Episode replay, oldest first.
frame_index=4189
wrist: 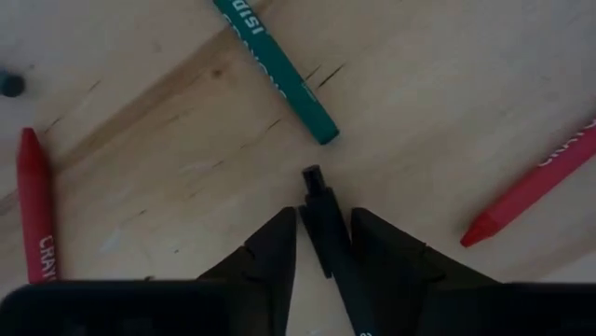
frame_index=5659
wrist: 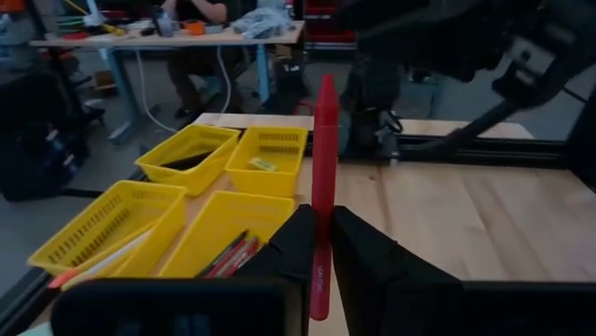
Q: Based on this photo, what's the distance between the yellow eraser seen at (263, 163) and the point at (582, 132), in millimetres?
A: 542 mm.
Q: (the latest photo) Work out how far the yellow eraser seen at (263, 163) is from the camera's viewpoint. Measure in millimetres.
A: 550 mm.
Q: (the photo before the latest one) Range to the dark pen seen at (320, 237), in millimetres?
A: 109 mm.
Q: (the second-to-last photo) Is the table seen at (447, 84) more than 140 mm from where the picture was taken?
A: No.
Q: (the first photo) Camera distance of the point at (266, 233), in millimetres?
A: 82 mm.
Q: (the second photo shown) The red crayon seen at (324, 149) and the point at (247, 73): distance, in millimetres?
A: 3290 mm.
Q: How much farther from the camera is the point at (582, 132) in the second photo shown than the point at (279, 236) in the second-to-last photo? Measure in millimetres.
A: 417 mm.
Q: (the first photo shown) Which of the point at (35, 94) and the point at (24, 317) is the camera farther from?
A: The point at (35, 94).
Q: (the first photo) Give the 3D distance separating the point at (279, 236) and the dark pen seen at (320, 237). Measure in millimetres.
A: 32 mm.
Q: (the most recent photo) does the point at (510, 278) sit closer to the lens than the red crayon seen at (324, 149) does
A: No.
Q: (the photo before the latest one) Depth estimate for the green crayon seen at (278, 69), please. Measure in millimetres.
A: 92 mm.
